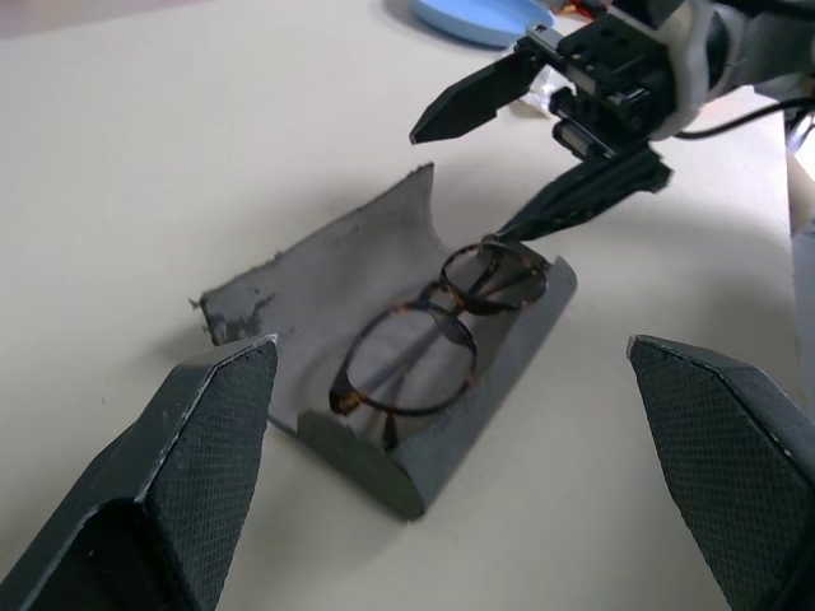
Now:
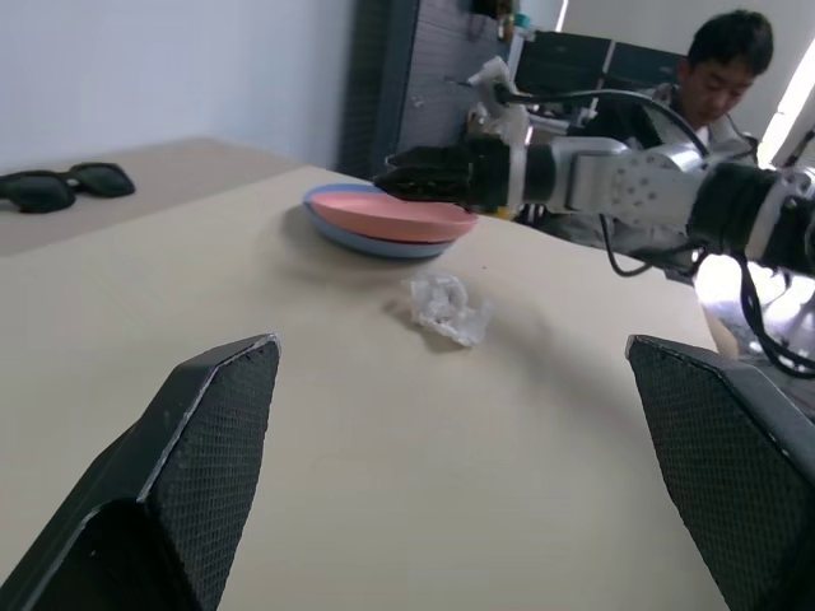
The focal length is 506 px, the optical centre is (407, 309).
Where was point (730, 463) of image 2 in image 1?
on the gripper
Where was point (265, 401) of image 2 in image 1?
on the gripper
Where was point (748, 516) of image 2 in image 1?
on the gripper
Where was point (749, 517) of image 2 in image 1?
on the gripper
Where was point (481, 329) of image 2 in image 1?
hidden
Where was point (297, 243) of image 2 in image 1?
[398, 27]
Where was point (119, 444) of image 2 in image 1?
on the gripper
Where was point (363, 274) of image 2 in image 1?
[458, 57]
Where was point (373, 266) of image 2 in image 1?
[468, 52]
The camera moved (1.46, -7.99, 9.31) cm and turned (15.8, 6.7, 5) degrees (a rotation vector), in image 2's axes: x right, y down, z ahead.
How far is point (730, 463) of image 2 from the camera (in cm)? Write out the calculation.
Match in image 1: it moves with the camera, so can't triangulate
Estimated depth ≈ 6.9 cm
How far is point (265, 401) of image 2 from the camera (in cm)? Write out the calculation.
Match in image 1: it moves with the camera, so can't triangulate
Estimated depth ≈ 9.5 cm
